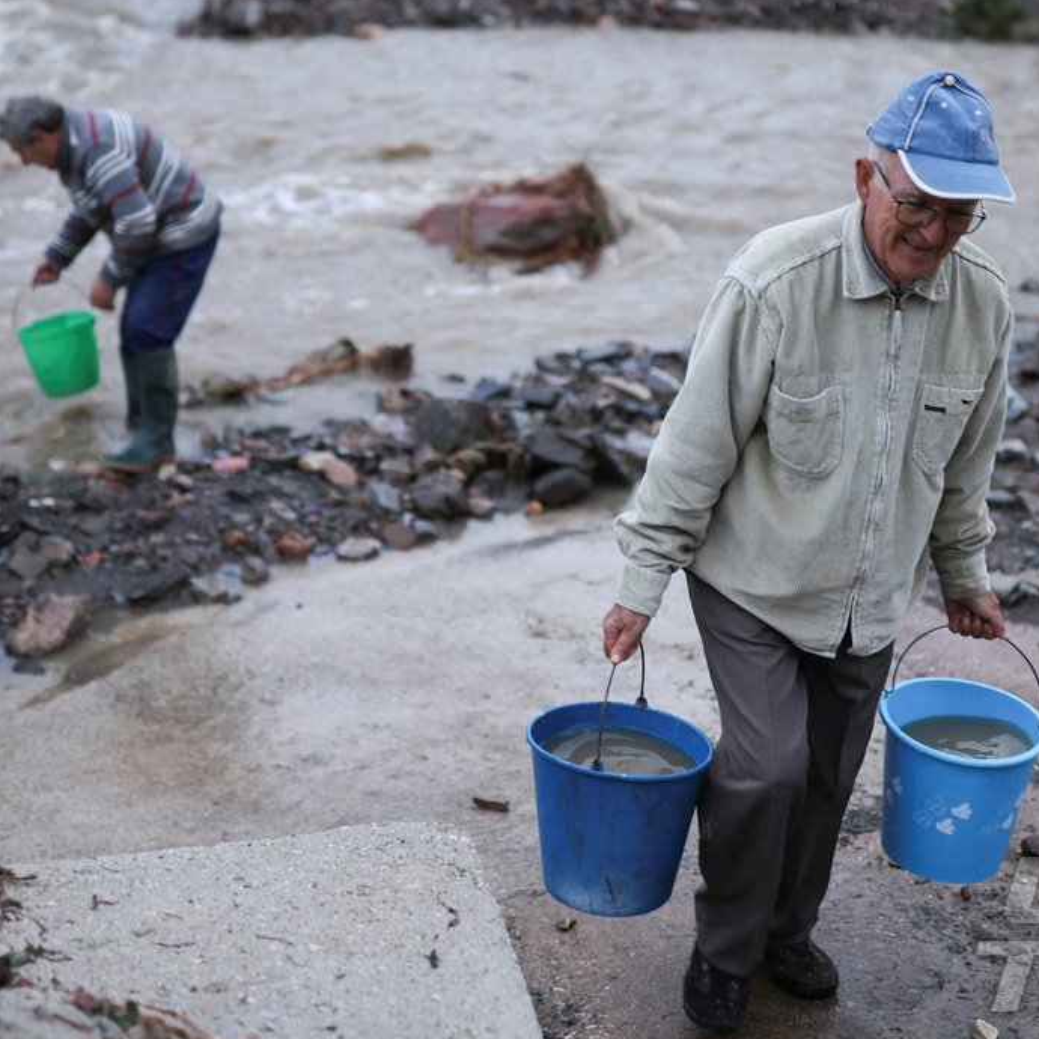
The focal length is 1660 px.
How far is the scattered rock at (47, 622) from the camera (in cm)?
506.6
